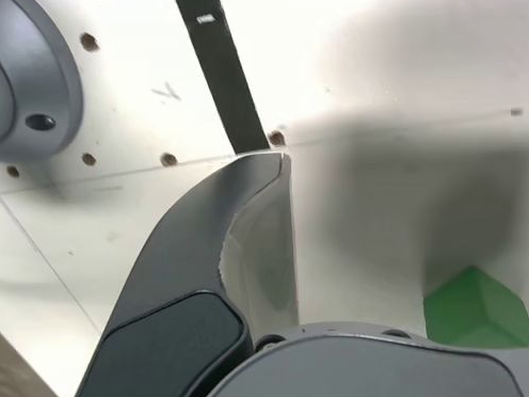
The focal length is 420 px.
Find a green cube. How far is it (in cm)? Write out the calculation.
Position in the image: (470, 313)
Edge pixels: (425, 310), (524, 306)
Size in pixels = √((524 - 425)² + (310 - 306)²) = 99 px
Actual size ≈ 5.4 cm
Depth = focal length · actual size / size in pixels = 420 · 5.4 / 99 = 22.9 cm
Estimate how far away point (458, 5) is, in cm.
16.6
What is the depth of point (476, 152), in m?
0.198
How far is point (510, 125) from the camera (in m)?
0.188
